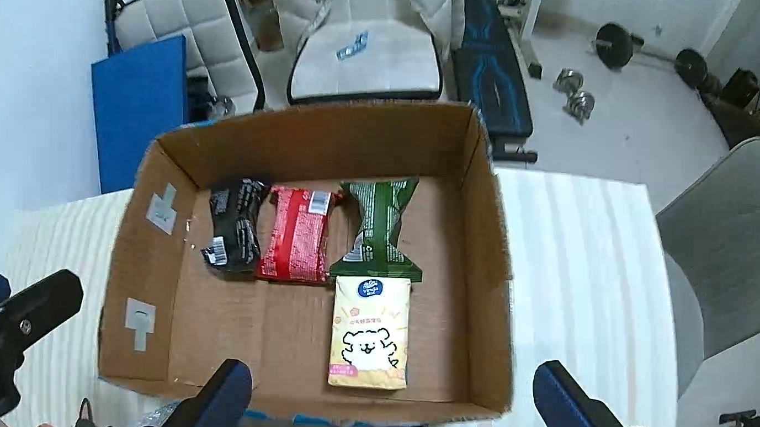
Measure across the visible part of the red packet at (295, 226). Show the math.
Actual size ≈ 9.2 cm
Opposite edges: (290, 281), (300, 188)
Apparent size = √((300 − 290)² + (281 − 188)²) = 94 px
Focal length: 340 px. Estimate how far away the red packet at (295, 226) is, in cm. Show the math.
Depth = focal length × actual size ÷ apparent size = 340 × 9.2 ÷ 94 = 33.3 cm
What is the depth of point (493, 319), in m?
0.237
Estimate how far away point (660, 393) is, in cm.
28.5
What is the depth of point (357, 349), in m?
0.258
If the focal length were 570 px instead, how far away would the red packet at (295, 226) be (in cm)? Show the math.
Depth = focal length × actual size ÷ apparent size = 570 × 9.2 ÷ 94 = 55.8 cm
